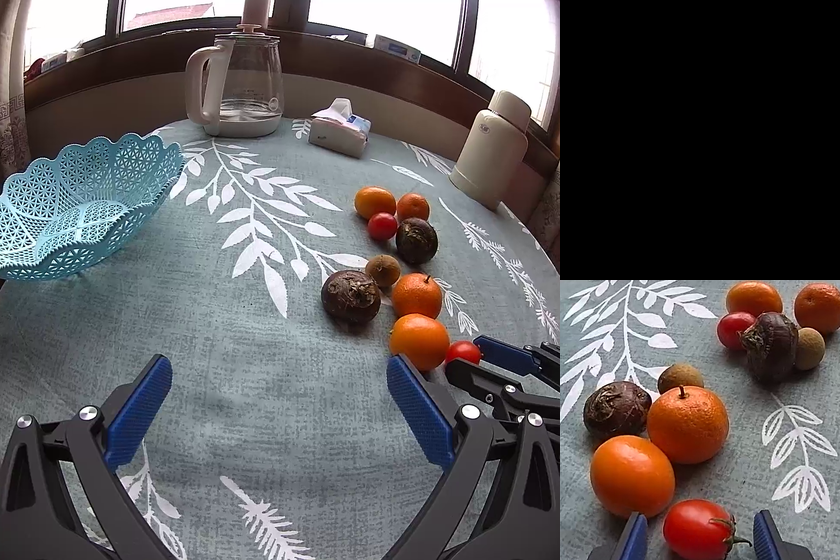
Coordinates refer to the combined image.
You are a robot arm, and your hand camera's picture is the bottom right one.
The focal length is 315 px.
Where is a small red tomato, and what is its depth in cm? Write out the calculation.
Location: (699, 531)
Edge pixels: (671, 551), (729, 513)
Apparent size = √((729 - 671)² + (551 - 513)²) = 69 px
Actual size ≈ 2.7 cm
Distance = focal length · actual size / apparent size = 315 · 2.7 / 69 = 12.3 cm
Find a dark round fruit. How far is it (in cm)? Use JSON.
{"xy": [616, 409], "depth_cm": 16.8}
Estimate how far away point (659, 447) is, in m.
0.15
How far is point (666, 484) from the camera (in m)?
0.13
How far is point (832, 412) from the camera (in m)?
0.17
